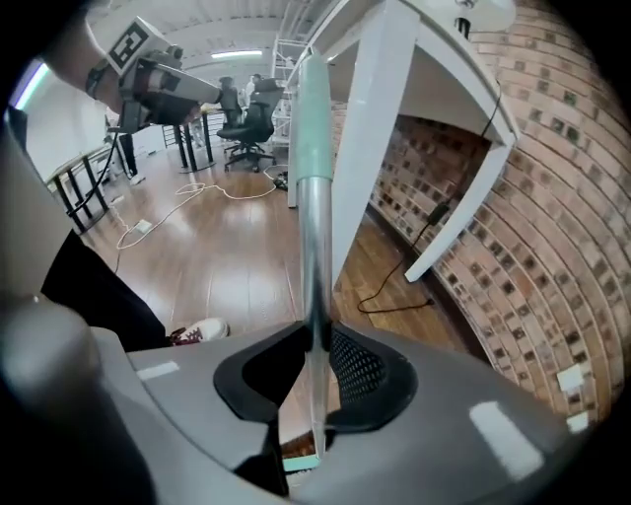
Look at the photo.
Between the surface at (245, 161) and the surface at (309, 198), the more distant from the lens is the surface at (245, 161).
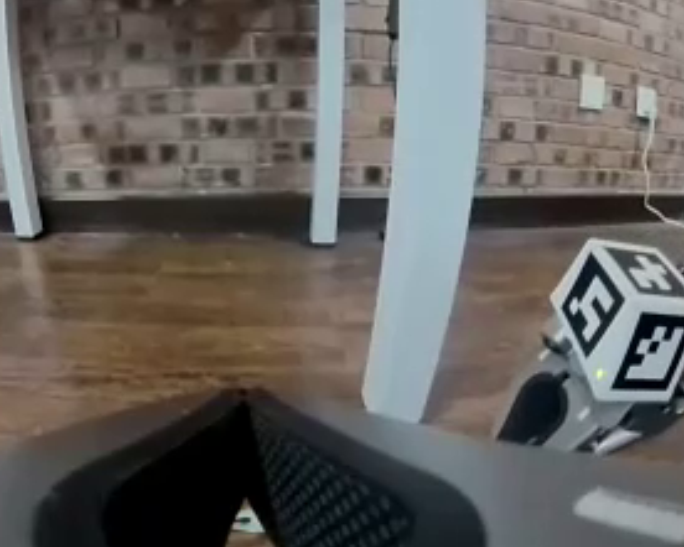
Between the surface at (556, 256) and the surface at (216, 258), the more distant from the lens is the surface at (556, 256).
